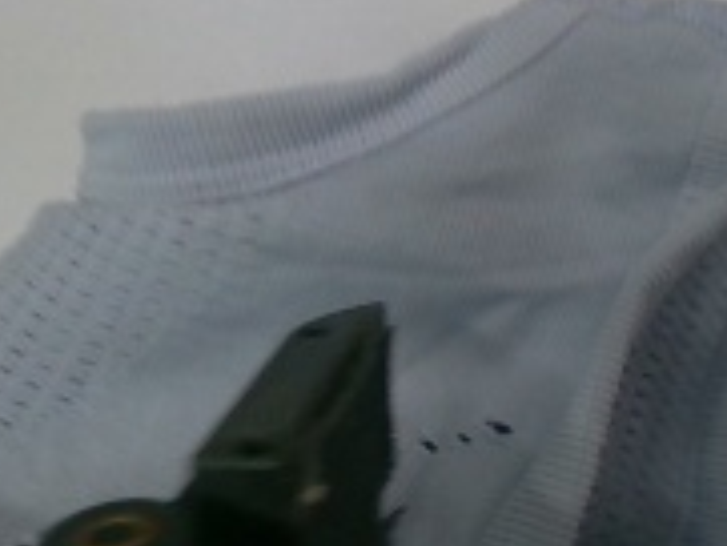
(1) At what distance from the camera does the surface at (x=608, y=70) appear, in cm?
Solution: 13 cm
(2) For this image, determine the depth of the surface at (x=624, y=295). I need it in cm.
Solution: 11 cm
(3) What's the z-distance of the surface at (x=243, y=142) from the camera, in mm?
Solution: 155 mm
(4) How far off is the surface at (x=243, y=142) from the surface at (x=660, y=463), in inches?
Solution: 3 in
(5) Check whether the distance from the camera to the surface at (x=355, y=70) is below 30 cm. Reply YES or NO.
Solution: YES
